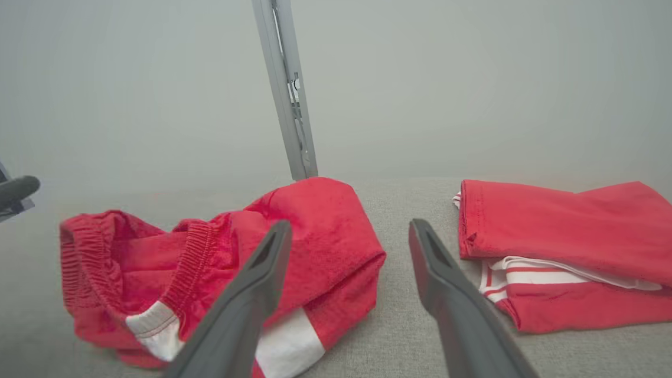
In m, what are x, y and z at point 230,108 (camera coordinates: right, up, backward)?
(-0.260, 0.197, -0.736)

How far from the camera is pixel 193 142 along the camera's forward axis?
79.1 centimetres

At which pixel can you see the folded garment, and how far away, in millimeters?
(589, 234), 232 millimeters

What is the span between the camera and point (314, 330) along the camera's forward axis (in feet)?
0.591

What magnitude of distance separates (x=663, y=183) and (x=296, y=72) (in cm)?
89.9

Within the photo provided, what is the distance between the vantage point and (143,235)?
0.243m

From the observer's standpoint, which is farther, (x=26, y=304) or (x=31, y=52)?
(x=31, y=52)

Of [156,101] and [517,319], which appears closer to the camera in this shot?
[517,319]

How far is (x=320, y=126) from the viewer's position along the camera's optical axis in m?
0.734

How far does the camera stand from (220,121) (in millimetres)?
754

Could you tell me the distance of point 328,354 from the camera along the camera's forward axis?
0.193m

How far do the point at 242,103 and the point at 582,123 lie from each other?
77.7 cm

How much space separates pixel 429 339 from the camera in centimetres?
19.3

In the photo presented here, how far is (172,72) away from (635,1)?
0.968 metres

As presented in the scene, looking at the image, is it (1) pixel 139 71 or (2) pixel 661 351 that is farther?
(1) pixel 139 71

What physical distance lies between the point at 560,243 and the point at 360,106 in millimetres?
537

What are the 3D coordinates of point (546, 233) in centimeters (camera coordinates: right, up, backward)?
(18.3, -3.8, -24.2)

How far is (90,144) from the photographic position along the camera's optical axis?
2.744 ft
